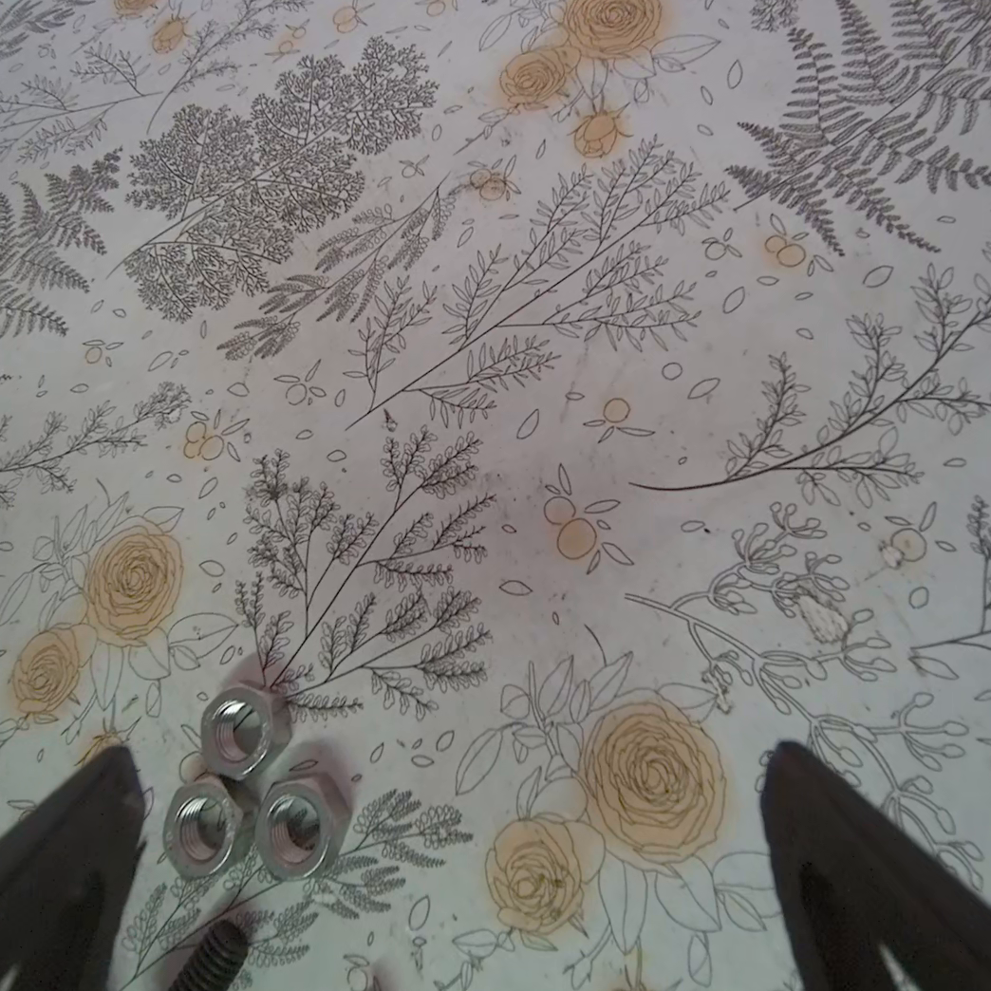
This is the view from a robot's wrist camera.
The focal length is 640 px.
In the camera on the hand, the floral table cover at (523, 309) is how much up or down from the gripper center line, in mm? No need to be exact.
18 millimetres up

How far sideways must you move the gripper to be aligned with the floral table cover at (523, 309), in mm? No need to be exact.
24 millimetres to the right

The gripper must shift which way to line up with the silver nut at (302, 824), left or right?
left

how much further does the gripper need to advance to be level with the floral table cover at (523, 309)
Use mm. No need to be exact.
approximately 165 millimetres

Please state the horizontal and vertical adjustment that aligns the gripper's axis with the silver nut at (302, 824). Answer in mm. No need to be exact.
46 millimetres to the left / 100 millimetres down

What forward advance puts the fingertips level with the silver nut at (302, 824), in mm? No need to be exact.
approximately 59 millimetres

